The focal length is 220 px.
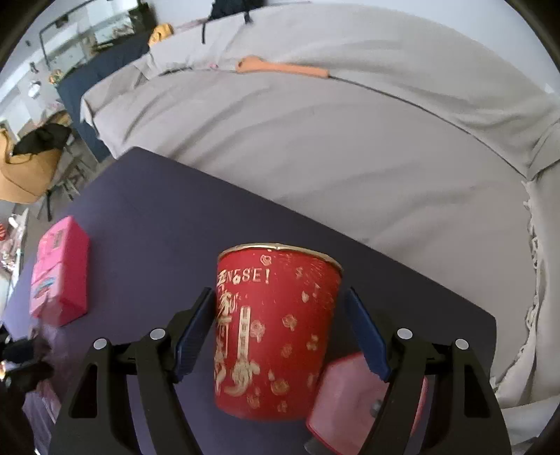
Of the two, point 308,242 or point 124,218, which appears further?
point 124,218

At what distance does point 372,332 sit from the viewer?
7.7cm

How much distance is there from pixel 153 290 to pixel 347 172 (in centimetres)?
25.7

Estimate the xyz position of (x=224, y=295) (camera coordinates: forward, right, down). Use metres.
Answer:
(0.100, -0.027, 0.029)

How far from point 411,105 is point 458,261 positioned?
1.427 feet

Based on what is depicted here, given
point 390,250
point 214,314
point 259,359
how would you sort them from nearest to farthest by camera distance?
point 259,359 < point 214,314 < point 390,250

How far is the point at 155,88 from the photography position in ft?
2.372

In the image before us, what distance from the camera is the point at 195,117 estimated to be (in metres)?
0.419

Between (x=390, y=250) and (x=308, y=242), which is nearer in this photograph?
(x=308, y=242)

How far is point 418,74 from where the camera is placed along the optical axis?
36.6 cm

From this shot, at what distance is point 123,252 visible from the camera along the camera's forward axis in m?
0.181

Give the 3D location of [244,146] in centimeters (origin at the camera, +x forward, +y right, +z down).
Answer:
(31.6, -5.6, -13.9)

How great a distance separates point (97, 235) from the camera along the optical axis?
19.9cm

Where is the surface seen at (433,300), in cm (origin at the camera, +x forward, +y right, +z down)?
(13.7, 12.3, 5.3)

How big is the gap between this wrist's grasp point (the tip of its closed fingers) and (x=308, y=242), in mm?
60

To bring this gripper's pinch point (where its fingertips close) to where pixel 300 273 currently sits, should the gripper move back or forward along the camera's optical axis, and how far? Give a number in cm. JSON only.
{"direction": "back", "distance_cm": 3.3}

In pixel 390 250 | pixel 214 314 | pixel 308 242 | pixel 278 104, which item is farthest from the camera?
pixel 278 104

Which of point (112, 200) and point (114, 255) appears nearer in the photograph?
point (114, 255)

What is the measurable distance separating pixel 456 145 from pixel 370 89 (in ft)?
0.916

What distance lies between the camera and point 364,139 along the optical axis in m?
0.303

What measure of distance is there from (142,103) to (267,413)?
100.1 cm

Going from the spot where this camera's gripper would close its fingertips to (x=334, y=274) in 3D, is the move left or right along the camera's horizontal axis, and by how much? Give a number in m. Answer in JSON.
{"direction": "right", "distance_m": 0.026}

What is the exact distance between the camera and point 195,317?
8.5 cm

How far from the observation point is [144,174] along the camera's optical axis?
0.838ft

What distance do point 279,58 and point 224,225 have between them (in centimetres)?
74.9

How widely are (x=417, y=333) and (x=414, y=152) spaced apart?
28.4 centimetres

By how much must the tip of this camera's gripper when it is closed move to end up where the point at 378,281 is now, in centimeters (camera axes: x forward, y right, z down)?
(2.3, 7.4, -0.1)
